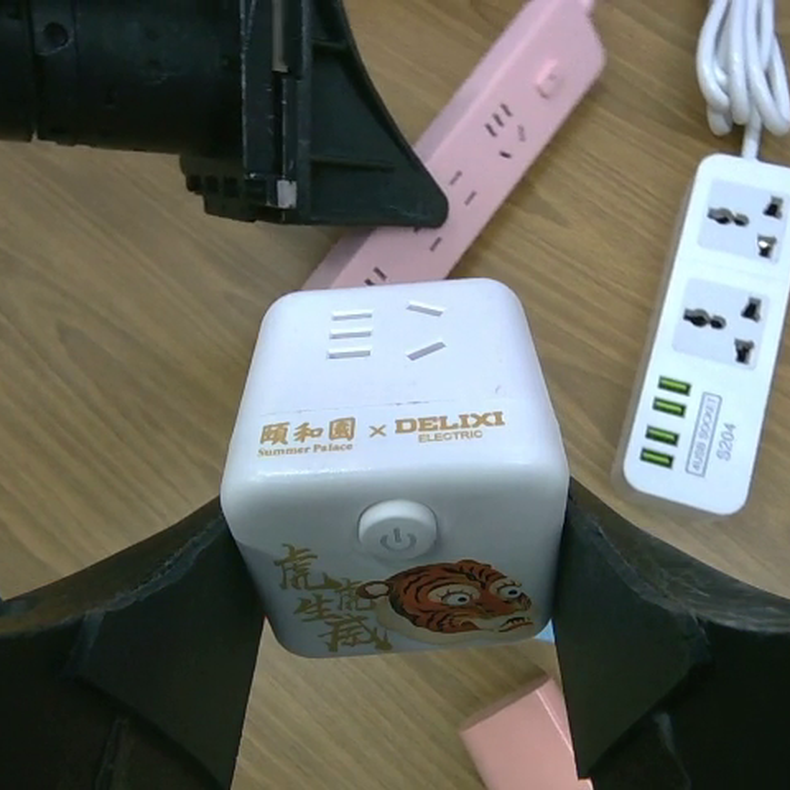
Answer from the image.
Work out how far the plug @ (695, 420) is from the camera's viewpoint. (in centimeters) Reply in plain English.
Relative to the camera, the plug @ (695, 420) sits at a depth of 25.8 centimeters.
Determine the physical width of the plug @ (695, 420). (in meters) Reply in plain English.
From the image, the width of the plug @ (695, 420) is estimated at 0.051 meters.
